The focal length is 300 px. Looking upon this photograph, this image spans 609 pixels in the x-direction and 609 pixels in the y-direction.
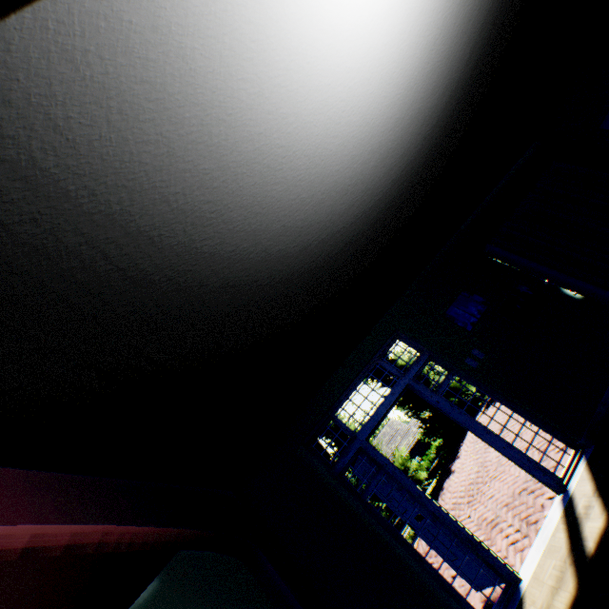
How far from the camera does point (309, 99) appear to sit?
6.43 feet

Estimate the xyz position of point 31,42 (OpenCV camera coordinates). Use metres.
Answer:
(-0.92, -0.88, 1.03)

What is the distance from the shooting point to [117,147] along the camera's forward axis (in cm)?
135

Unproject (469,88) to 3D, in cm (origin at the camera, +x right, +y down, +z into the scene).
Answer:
(189, -247, 349)

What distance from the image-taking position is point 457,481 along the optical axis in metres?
9.80

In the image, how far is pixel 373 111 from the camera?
247 centimetres

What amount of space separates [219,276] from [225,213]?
0.45 metres

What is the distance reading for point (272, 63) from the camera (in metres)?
1.66

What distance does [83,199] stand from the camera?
4.44ft

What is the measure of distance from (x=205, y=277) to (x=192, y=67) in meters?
1.14

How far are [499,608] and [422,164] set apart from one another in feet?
16.7

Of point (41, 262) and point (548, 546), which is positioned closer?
point (41, 262)

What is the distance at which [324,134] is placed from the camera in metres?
2.21

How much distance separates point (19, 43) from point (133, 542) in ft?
9.68

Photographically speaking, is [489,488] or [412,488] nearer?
[412,488]

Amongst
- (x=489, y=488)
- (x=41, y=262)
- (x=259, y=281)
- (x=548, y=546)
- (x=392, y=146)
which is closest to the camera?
(x=41, y=262)

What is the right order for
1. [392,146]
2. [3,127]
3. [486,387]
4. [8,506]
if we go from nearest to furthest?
[3,127] → [8,506] → [392,146] → [486,387]

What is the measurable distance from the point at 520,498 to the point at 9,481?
6687 millimetres

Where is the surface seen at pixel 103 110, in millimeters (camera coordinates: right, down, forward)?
(-826, -794, 1249)

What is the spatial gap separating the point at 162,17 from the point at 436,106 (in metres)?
2.86

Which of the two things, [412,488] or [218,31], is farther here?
[412,488]

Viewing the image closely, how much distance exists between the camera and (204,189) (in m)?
1.75

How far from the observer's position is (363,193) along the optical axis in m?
2.99
